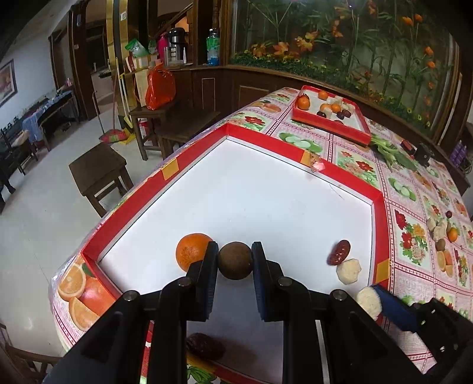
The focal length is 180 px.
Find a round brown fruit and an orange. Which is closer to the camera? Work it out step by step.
Round brown fruit: pixel (236, 260), depth ≈ 10.6 cm
Orange: pixel (191, 251), depth ≈ 12.7 cm
Depths: 10.6 < 12.7
Closer to the camera: round brown fruit
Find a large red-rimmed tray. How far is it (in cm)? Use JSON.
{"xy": [189, 155], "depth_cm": 22.0}
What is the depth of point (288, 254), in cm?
16.3
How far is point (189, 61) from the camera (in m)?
1.18
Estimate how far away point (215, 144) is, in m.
0.26
